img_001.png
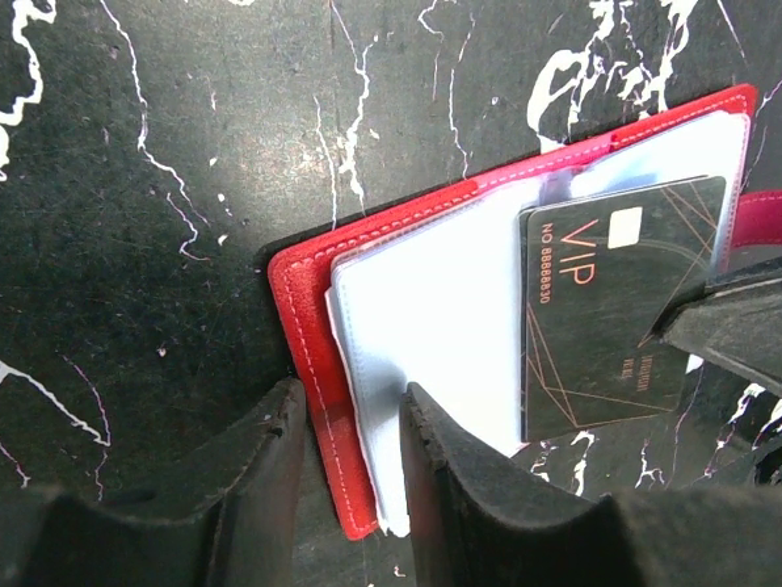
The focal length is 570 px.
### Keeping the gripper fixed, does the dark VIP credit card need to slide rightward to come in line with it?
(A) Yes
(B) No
B

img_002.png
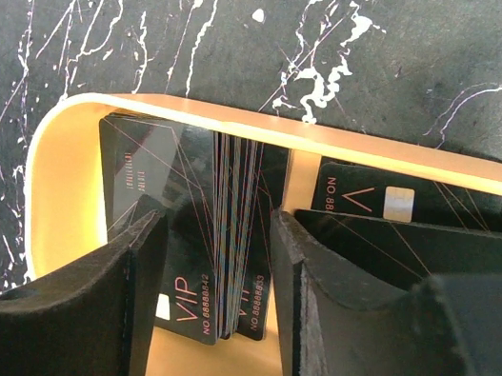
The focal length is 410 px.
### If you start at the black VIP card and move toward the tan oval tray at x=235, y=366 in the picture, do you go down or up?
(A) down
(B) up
A

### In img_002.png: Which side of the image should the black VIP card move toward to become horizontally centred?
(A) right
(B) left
B

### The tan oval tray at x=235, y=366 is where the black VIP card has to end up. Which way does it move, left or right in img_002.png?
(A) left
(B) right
A

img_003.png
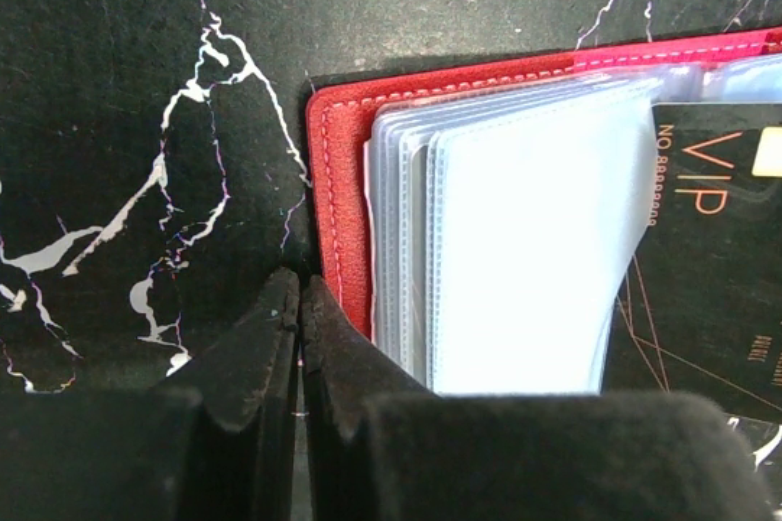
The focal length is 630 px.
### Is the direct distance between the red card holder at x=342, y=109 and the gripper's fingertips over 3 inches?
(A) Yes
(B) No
B

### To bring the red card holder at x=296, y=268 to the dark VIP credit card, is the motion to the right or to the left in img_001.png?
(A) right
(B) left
A

